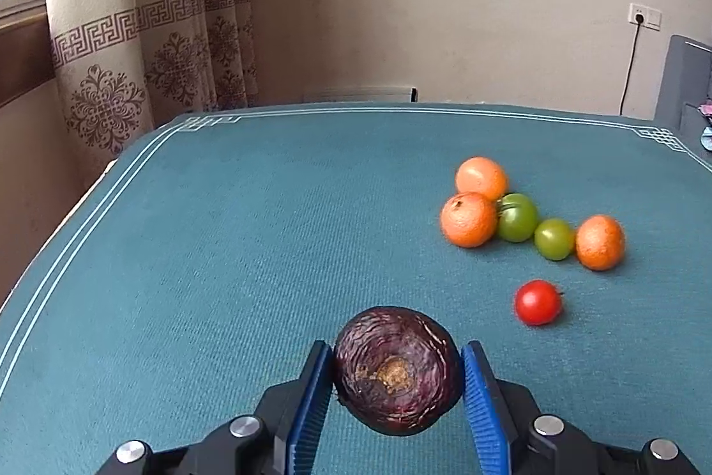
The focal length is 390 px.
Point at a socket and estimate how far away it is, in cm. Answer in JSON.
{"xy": [649, 15], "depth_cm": 116.9}
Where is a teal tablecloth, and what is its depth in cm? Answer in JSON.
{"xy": [244, 244], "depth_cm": 26.7}
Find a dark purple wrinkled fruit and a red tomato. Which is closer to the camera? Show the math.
Dark purple wrinkled fruit: pixel (396, 371), depth ≈ 11.2 cm
Red tomato: pixel (537, 302), depth ≈ 21.4 cm
Comparison: 11.2 < 21.4
Answer: dark purple wrinkled fruit
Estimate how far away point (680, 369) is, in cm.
19.4
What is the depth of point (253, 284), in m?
0.24
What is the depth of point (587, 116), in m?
0.51
